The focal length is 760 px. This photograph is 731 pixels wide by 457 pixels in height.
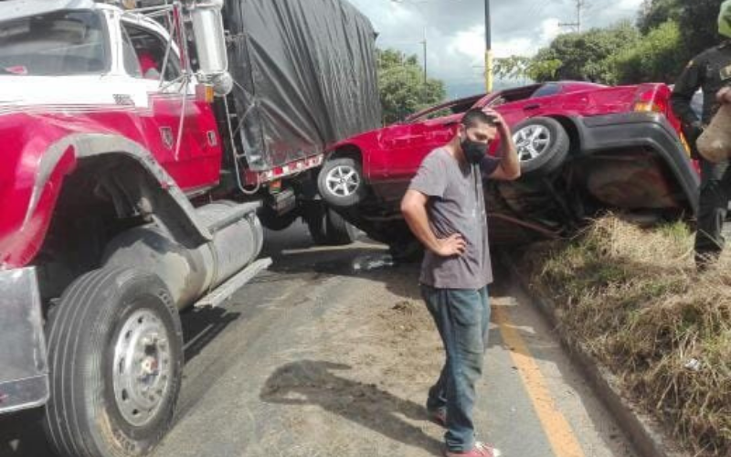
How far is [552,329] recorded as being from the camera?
19.1 feet

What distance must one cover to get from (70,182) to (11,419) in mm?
1258

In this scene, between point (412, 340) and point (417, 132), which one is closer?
point (412, 340)

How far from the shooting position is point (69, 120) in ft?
13.2

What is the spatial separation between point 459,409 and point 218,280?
86.2 inches

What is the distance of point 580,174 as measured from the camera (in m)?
6.34

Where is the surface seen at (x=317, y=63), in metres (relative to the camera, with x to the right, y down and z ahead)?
(-0.58, -1.99, 9.23)

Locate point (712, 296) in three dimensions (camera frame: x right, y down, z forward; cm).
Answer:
(191, 38, 421)

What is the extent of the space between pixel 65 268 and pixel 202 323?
6.94 feet

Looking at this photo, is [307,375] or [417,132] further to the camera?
[417,132]

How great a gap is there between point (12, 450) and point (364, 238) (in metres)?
7.23

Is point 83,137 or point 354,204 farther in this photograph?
point 354,204

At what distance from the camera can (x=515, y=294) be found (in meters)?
7.00

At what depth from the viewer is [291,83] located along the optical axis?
27.0 ft

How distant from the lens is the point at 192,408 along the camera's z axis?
4535mm

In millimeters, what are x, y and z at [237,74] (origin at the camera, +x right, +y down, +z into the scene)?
(-1220, -1464, 7266)

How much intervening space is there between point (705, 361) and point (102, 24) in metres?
4.25

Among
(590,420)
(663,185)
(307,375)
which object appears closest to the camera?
(590,420)

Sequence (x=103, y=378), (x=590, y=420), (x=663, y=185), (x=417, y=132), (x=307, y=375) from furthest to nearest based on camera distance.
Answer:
(x=417, y=132)
(x=663, y=185)
(x=307, y=375)
(x=590, y=420)
(x=103, y=378)

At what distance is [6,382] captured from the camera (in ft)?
10.2

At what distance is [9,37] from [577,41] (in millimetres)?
50335

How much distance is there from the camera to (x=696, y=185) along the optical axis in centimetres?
598

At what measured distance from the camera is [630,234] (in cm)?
629
